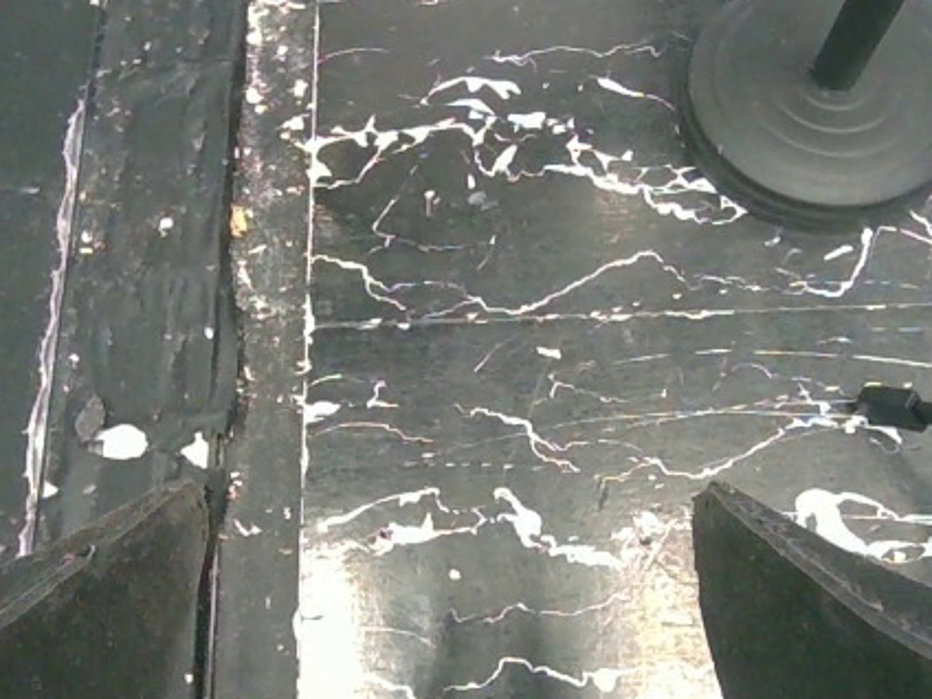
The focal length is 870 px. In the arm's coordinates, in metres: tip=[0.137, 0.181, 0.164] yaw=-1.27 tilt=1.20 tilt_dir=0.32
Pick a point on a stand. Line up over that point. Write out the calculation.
Stand: at (829, 128)
Where the gripper would land: (472, 596)
Gap right in the picture ≈ 0.135 m
Gap up in the picture ≈ 0.166 m
Picture right, in the arm's axes = (cos(yaw), sin(yaw)) = (cos(-1.27), sin(-1.27)) = (0.296, -0.955)
Picture up, in the arm's axes = (-sin(yaw), cos(yaw)) = (0.955, 0.296)
Move = gap right × picture right + gap up × picture up = 0.135 × (0.296, -0.955) + 0.166 × (0.955, 0.296) = (0.198, -0.080) m
New position = tip + move = (0.137, 0.181) + (0.198, -0.080) = (0.335, 0.101) m
Distance to move = √(0.198² + (-0.080)²) = 0.214 m
Lined up before the move (within 0.02 m)? 0.214 ≥ 0.02, so no
